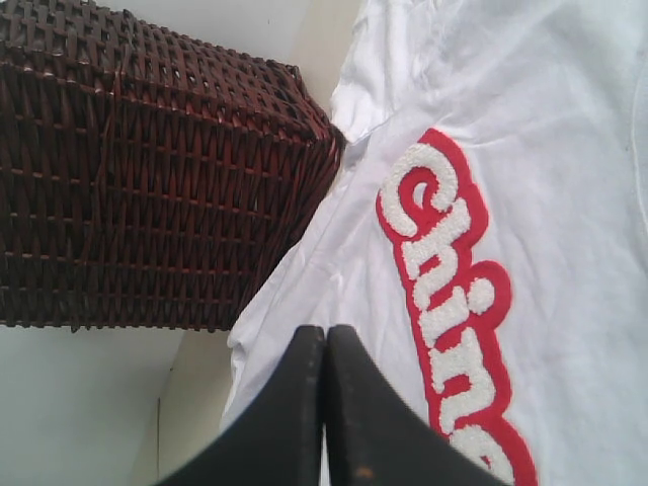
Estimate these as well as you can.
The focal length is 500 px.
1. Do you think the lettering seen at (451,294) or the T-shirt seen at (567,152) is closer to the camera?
The T-shirt.
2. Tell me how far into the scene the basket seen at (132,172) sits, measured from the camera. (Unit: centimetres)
43.6cm.
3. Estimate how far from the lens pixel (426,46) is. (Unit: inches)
14.4in.
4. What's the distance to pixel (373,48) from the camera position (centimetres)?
43.8cm.
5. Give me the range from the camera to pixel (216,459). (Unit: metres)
0.066m.
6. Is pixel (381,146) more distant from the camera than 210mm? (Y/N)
Y.
